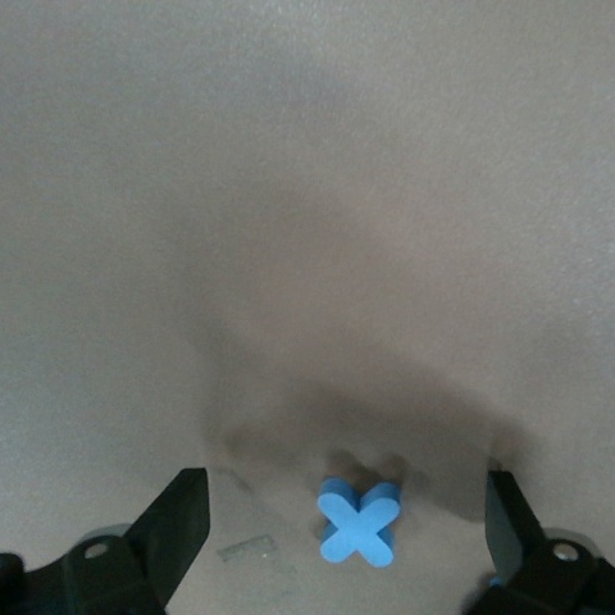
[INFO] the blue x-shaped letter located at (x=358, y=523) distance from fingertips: 2 cm
